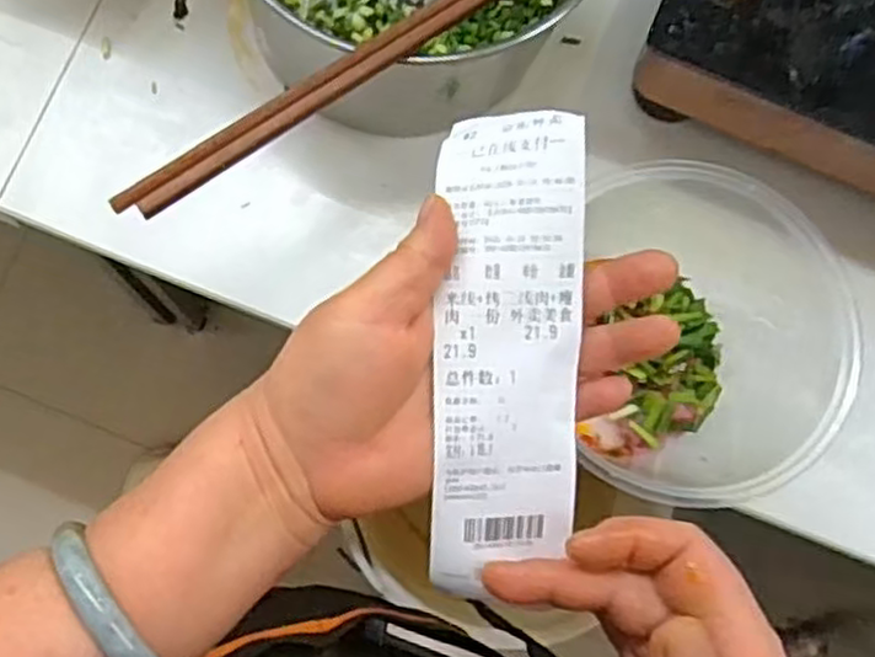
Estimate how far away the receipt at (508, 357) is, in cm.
31.9
